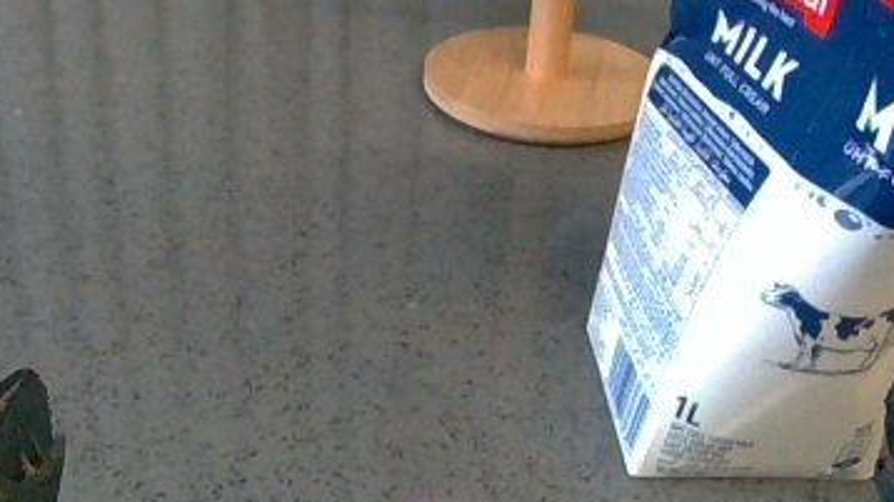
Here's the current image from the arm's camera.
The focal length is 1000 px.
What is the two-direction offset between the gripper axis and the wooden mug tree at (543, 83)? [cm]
8.5 cm right, then 14.7 cm down
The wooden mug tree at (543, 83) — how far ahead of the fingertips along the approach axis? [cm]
39.0 cm
